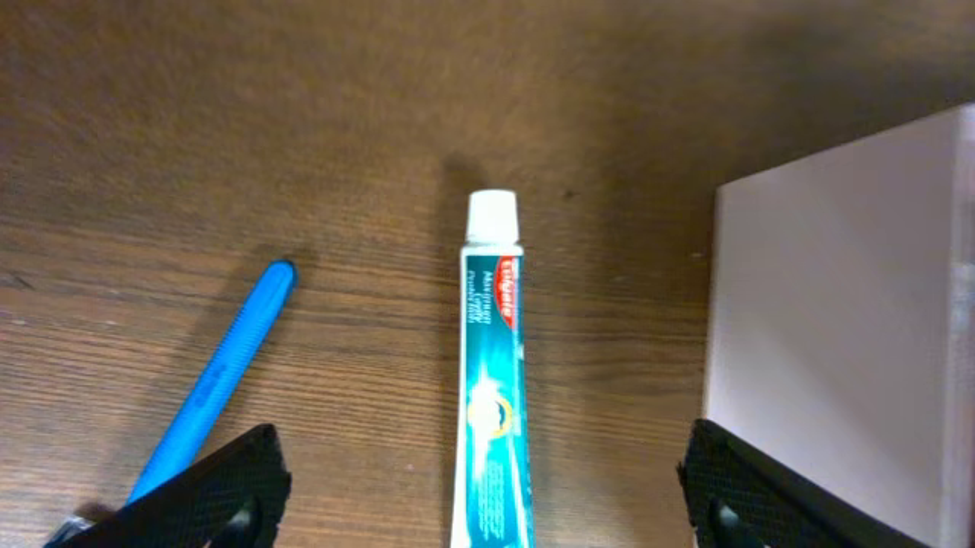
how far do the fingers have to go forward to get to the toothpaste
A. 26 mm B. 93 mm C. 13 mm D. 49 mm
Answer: D
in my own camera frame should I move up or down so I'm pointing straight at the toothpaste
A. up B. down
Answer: B
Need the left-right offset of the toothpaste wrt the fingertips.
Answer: 2 mm to the right
